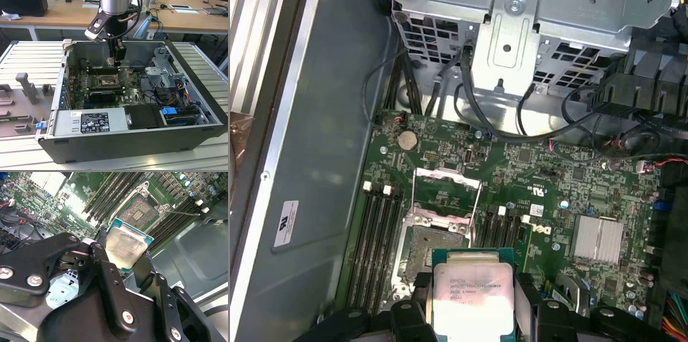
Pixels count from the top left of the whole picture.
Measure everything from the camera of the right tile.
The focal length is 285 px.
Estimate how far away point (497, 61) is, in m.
0.220
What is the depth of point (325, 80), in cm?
18.6
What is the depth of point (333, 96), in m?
0.204
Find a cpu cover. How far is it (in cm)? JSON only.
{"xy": [447, 177], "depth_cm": 29.5}
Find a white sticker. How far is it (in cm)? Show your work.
Location: (286, 224)
Opposite edges: (281, 245), (291, 201)
Size in the image = √((291 - 281)² + (245 - 201)²) = 45 px
Physical size ≈ 3.0 cm
Distance = focal length × physical size / size in the image = 285 × 3.0 / 45 = 19.0 cm
